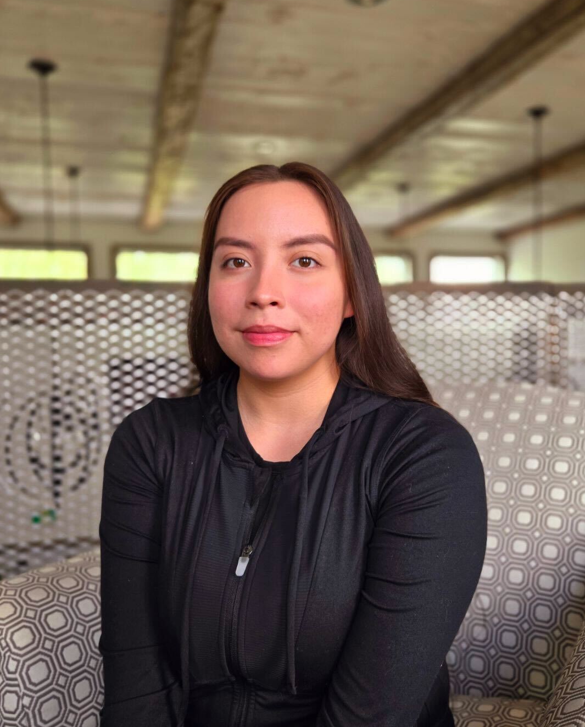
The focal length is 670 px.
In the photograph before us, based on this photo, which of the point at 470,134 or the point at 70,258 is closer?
the point at 470,134

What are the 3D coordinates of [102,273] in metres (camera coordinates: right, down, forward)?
(-2.83, -1.34, 10.03)

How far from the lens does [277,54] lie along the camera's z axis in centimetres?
386

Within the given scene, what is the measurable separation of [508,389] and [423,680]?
75 cm

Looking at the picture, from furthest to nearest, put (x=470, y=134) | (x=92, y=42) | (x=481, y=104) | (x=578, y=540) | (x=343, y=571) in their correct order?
(x=470, y=134) > (x=481, y=104) > (x=92, y=42) > (x=578, y=540) > (x=343, y=571)

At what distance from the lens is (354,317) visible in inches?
39.3

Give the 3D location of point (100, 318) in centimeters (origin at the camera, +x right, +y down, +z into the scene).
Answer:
(-52, -12, 182)

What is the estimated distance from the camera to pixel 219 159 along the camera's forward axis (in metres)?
6.44

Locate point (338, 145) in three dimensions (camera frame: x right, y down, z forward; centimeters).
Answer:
(41, -197, 600)

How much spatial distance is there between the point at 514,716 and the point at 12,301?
146 centimetres

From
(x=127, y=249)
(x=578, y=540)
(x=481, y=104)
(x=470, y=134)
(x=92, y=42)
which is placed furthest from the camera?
(x=127, y=249)

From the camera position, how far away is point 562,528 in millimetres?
1200

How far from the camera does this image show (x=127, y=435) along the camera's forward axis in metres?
1.03

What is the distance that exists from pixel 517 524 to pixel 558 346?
92 cm

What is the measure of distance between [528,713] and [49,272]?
10078 mm

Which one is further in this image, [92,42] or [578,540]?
[92,42]

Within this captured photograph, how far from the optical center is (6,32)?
356 cm

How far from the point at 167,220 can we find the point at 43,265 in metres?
2.03

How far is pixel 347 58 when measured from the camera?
393 cm

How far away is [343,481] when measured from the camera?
921mm

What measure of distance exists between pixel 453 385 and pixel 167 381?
80cm

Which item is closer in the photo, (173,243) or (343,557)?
(343,557)

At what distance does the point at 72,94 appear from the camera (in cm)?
454
